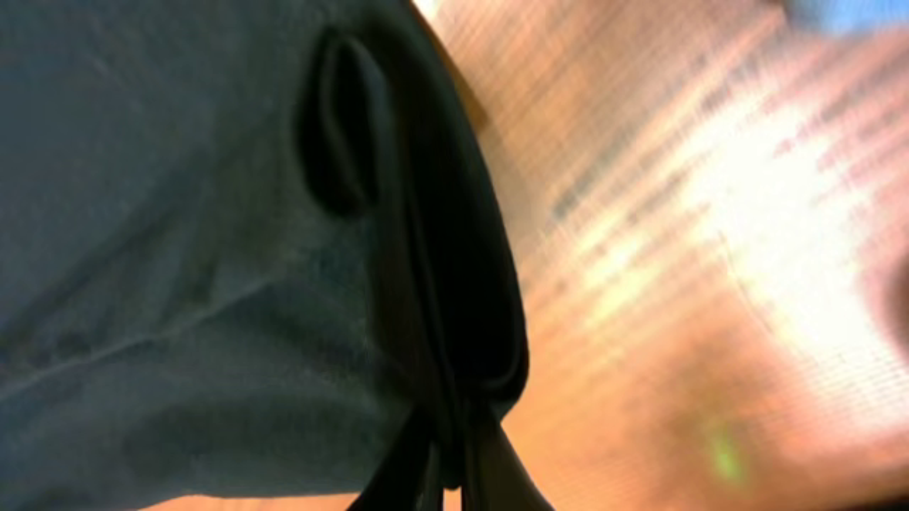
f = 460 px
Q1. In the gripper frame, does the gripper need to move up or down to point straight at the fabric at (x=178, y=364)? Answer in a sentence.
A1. In gripper coordinates, the vertical direction toward the fabric at (x=178, y=364) is down.

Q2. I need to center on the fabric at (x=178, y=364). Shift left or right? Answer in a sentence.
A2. Measured against the claw, the fabric at (x=178, y=364) lies left.

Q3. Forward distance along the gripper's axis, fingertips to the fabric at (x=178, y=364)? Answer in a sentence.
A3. Ignoring sideways offset, the fabric at (x=178, y=364) is ahead of the fingertips along the gripper's pointing direction by 9.7 centimetres.

